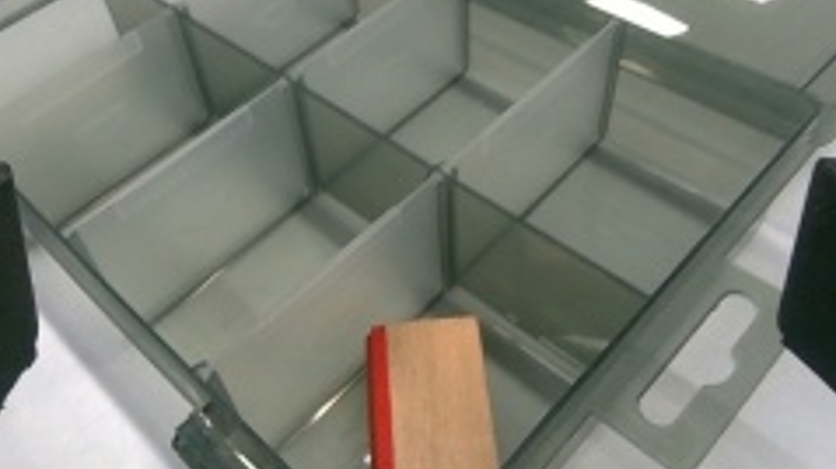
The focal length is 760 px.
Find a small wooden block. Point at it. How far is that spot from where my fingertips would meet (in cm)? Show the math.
Where the fingertips would meet: pixel (412, 246), depth ~ 11.2 cm
Small wooden block: pixel (431, 442), depth ~ 14.5 cm
Ahead = object depth - fingertip depth = 14.5 - 11.2 = 3.3 cm
Right of the fingertips ~ 0.6 cm
Down from the fingertips ~ 3.9 cm
Straight-line distance = sqrt(ahead**2 + right**2 + down**2) = sqrt(3.3**2 + 0.6**2 + 3.9**2) = 5.1 cm
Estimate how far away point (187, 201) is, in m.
0.177
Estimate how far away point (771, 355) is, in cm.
13.1
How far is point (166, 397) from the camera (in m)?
0.177
